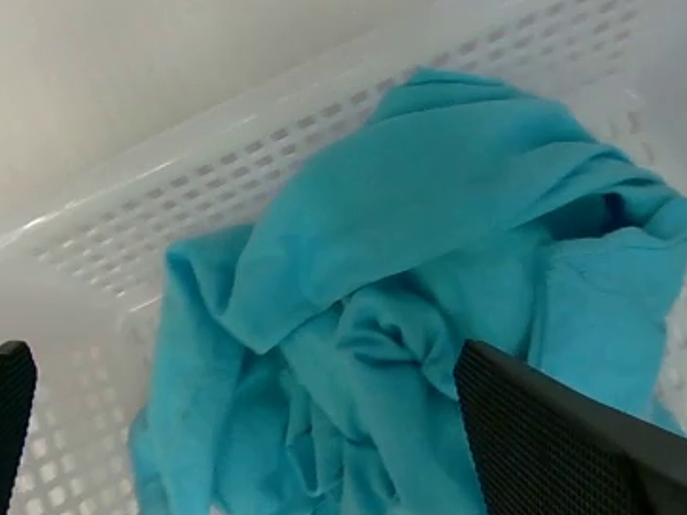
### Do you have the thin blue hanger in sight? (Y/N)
N

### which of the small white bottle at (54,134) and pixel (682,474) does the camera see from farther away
not in view

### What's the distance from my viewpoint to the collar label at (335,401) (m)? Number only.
not found

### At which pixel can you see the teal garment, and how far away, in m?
(432,313), 0.271 m

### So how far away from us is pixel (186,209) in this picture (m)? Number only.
0.295

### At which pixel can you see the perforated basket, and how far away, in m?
(110,228), 0.282 m

